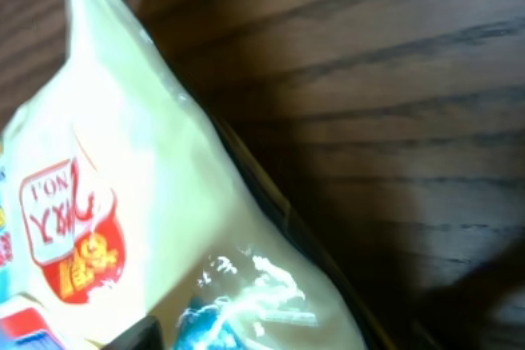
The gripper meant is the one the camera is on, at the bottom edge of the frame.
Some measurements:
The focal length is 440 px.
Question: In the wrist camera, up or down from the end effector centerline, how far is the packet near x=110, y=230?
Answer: up by 22 mm

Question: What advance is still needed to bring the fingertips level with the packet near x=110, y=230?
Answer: 10 mm

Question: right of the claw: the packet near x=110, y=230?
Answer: nope

